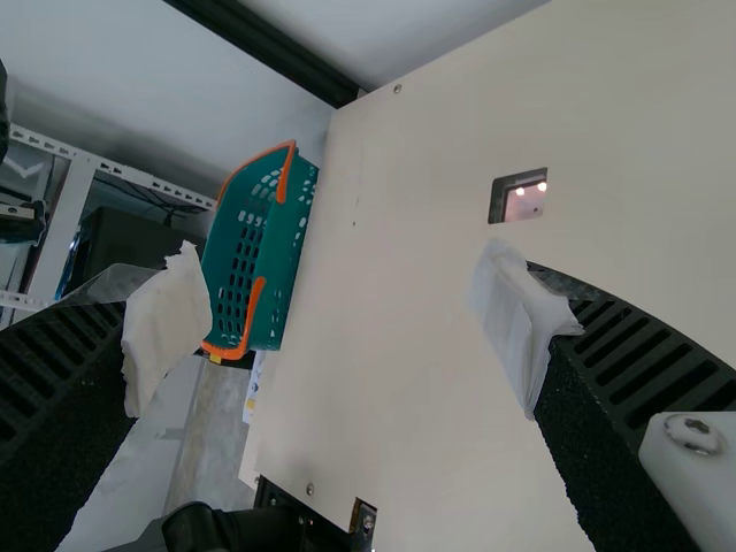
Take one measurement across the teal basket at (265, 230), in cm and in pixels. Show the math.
Real span ≈ 39.0 cm
Opposite edges: (228, 360), (275, 148)
Span in the image = √((275 - 228)² + (360 - 148)²) = 217 px
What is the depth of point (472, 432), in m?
0.418
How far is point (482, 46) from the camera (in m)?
0.538
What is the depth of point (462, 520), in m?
0.401
